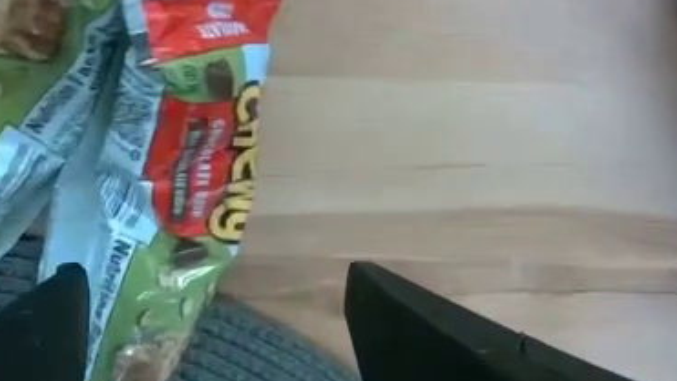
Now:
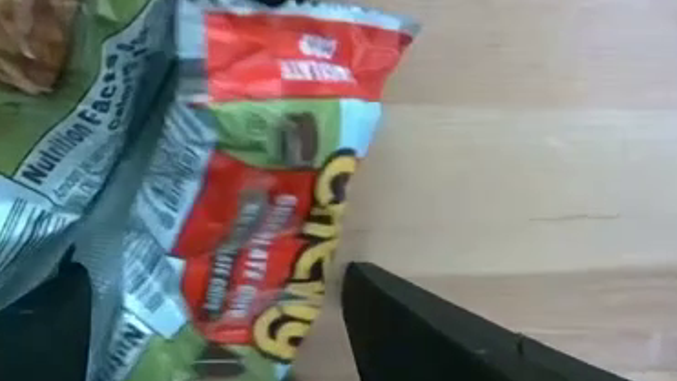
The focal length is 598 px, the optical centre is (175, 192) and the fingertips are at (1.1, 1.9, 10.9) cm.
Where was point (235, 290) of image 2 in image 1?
[192, 197]
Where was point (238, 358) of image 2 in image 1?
[201, 245]
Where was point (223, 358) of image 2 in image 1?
[191, 247]
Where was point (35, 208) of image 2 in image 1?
[34, 152]
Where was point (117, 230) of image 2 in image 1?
[89, 178]
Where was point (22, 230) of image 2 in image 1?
[24, 168]
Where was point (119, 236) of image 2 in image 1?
[92, 181]
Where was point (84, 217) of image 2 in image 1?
[69, 162]
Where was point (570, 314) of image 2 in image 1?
[447, 245]
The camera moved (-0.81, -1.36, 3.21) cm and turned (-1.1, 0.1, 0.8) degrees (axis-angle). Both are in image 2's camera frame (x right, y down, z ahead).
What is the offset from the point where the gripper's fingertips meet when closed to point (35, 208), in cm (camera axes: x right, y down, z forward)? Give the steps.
Match in image 1: (34, 152)
Lens distortion: small
Without the rotation = (34, 152) rotated by (1.1, -0.1, -0.8) degrees = (32, 142)
Shift in y = 142 - 208 = -66 px
Pixels from centre = 142 - 192 = -50 px
Depth = (focal length * move down - pixels from centre * move ahead) / shift = (598 * (-1.36) - (-50) * 3.21) / (-66) = (-813.28 - (-160.5)) / (-66) = -652.78 / (-66) = 9.9 cm
Right of the camera = (x - centre x) * depth / focal length = (35 - 175) * 9.9 / 598 = -2.3 cm
Down from the camera = (y - centre y) * depth / focal length = (208 - 192) * 9.9 / 598 = 0.3 cm
Offset = (right, down, depth) - fingertips = (-2.3, 0.3, 9.9) - (1.1, 1.9, 10.9) = (-3.4, -1.6, -1.0) cm
Is that point where the fingertips would close? no
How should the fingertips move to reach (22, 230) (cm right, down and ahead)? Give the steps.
Match in image 1: (24, 168)
Lens distortion: small
Without the rotation = (24, 168) rotated by (1.1, -0.1, -0.8) degrees = (22, 159)
Shift in y = 159 - 230 = -71 px
Pixels from centre = 159 - 192 = -33 px
Depth = (focal length * move down - pixels from centre * move ahead) / shift = (598 * (-1.36) - (-33) * 3.21) / (-71) = (-813.28 - (-105.93)) / (-71) = -707.35 / (-71) = 10.0 cm
Right of the camera = (x - centre x) * depth / focal length = (22 - 175) * 10.0 / 598 = -2.6 cm
Down from the camera = (y - centre y) * depth / focal length = (230 - 192) * 10.0 / 598 = 0.6 cm
Offset = (right, down, depth) - fingertips = (-2.6, 0.6, 10.0) - (1.1, 1.9, 10.9) = (-3.7, -1.3, -0.9) cm
Is that point where the fingertips would close? maybe
